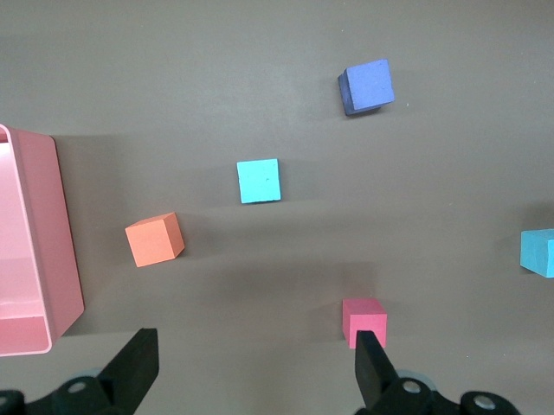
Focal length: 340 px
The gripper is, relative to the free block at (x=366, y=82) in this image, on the left.
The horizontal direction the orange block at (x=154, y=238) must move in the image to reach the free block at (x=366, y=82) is right.
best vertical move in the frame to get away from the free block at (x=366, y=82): down
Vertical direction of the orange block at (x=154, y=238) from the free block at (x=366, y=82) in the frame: down
